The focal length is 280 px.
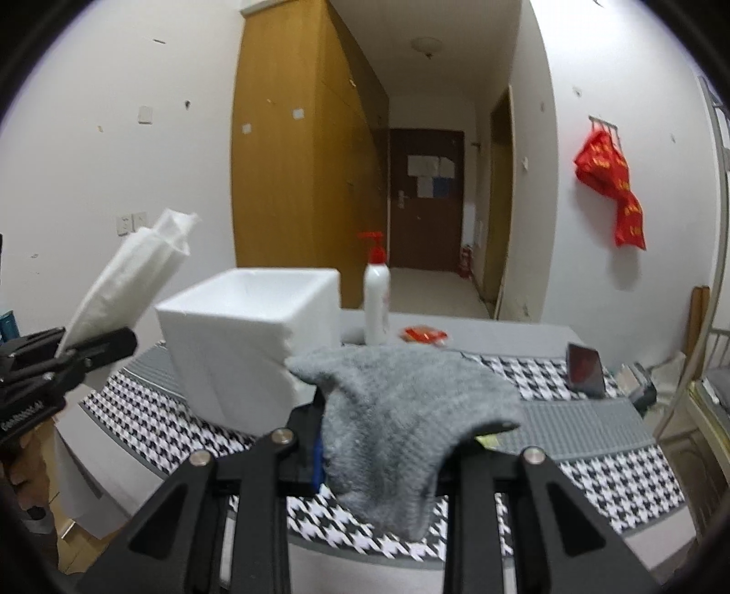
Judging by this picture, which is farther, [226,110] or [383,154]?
[383,154]

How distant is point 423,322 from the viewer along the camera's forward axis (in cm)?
58.9

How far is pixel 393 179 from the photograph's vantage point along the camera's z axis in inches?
141.30

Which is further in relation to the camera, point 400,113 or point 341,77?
point 400,113

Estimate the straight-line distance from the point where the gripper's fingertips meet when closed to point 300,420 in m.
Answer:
0.047

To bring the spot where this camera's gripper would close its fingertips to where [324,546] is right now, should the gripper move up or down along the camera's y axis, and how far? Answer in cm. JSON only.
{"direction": "down", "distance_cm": 16.6}

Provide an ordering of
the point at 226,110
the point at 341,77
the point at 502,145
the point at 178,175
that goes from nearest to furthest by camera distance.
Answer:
the point at 178,175 → the point at 226,110 → the point at 341,77 → the point at 502,145

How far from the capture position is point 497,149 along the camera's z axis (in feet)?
7.180

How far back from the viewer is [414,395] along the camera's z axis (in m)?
0.075

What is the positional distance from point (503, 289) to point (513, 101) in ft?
4.952

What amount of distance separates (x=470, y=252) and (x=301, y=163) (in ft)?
9.328

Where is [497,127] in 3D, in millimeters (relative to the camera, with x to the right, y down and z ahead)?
(1280, -1791, 2073)

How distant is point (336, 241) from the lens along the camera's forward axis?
187.9 centimetres

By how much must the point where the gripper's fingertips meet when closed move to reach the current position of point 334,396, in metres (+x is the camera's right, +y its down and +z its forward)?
(-0.011, -0.009, -0.042)

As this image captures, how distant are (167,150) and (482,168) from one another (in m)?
3.148

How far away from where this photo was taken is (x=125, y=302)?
0.118 meters

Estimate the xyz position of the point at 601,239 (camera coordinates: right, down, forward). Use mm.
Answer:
(1202, -364, 1015)

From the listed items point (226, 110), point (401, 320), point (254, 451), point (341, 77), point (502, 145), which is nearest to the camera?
point (254, 451)

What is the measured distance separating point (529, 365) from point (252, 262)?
1.652m

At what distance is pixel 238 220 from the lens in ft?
5.191

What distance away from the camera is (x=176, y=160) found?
3.368 feet

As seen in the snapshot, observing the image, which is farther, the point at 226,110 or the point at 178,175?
the point at 226,110

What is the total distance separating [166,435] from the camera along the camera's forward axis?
271 millimetres

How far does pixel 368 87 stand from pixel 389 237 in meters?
2.166

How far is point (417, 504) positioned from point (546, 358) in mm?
501

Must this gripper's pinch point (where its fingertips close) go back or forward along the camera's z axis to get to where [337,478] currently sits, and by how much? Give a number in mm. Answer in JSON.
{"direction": "back", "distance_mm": 51}

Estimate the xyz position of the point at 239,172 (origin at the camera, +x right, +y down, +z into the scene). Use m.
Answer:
(-0.781, -0.854, 1.453)
